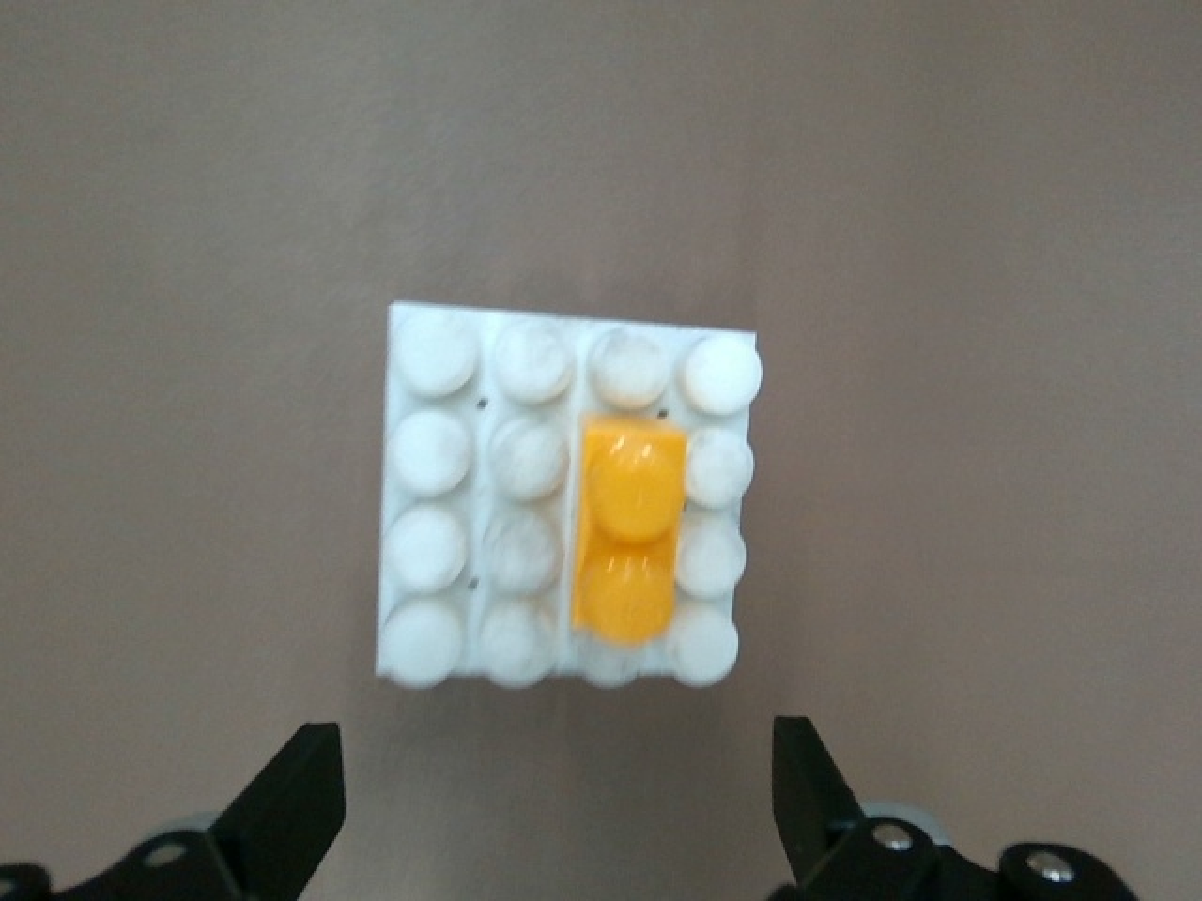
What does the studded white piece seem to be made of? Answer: It seems to be made of plastic.
Grasp planning: width of the yellow block at column 630, row 530? Answer: roughly 3.1 cm
Give an estimate of the overall length of the yellow block at column 630, row 530. Answer: roughly 6.7 cm
The yellow block at column 630, row 530 is how far from the camera? Answer: roughly 20.7 cm
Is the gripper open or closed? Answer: Open
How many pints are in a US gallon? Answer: There are 8 pints in a US gallon.
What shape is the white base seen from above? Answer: It is roughly square.
